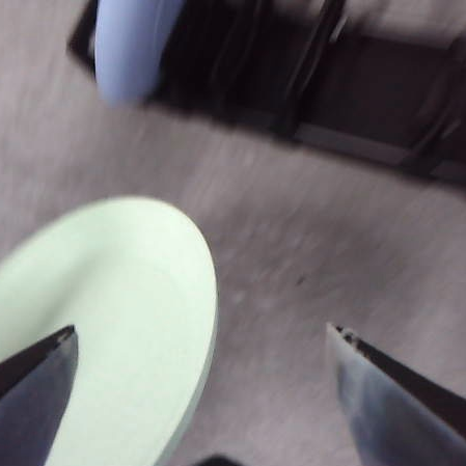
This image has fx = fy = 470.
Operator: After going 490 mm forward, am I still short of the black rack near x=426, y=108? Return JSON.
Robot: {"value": false}
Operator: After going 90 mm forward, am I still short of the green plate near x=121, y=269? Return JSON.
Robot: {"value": true}
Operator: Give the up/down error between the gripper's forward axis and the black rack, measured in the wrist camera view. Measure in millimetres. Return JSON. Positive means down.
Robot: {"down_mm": -40}
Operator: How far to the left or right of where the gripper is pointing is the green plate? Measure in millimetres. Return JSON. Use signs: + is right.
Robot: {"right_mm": -59}
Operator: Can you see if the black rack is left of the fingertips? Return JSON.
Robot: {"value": false}
